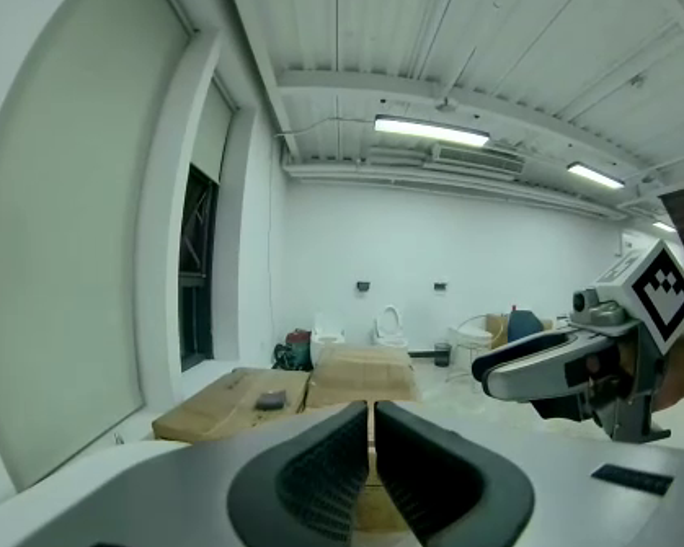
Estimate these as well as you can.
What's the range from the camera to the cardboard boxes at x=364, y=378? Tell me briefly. Estimated at 1.21m.
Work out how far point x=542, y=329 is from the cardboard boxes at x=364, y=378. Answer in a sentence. It comes to 2.21m.
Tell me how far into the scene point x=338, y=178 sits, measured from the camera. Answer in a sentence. The camera is 3.29m from point x=338, y=178.
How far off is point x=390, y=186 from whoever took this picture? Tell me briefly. 3.31m, roughly.
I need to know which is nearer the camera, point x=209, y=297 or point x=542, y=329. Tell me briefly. Point x=209, y=297.
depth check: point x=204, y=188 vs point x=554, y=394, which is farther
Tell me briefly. Point x=204, y=188, I'd say.
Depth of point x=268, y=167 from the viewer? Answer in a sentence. Point x=268, y=167 sits about 2.40m away.
